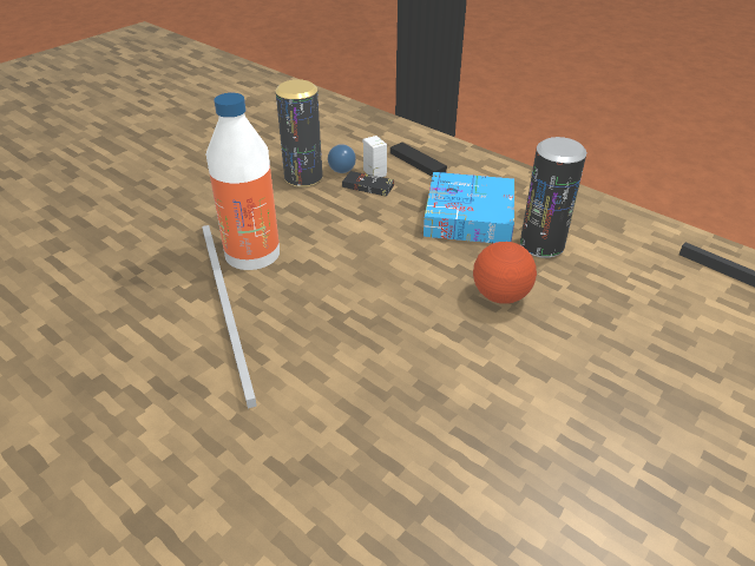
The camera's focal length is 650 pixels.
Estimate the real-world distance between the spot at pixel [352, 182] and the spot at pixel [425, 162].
About 11.7 centimetres
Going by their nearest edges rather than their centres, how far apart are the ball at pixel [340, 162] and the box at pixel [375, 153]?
About 1.0 centimetres
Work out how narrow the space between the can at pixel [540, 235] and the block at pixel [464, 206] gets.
About 1.0 centimetres
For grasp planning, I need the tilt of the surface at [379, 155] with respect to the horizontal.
About 90 deg
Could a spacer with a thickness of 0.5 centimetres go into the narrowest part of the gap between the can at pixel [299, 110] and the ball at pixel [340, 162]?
Yes
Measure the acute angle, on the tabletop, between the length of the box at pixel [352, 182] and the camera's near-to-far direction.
About 69 deg
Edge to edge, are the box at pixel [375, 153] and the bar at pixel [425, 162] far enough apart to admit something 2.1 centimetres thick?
Yes
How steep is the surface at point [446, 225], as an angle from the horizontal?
About 90 deg
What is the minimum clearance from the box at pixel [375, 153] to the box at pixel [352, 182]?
About 0.5 centimetres
